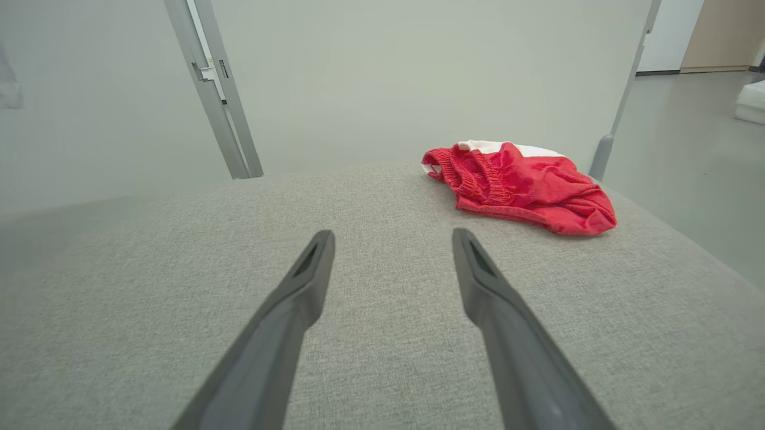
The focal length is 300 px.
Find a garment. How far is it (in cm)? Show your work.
Position in the image: (516, 183)
Edge pixels: (422, 159), (612, 206)
Span in pixels = √((612 - 422)² + (206 - 159)²) = 196 px
Actual span ≈ 20.1 cm
Distance = focal length × actual span / span in pixels = 300 × 20.1 / 196 = 30.8 cm
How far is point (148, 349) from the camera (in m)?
0.193
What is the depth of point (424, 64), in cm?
65.3
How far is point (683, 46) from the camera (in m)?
2.642
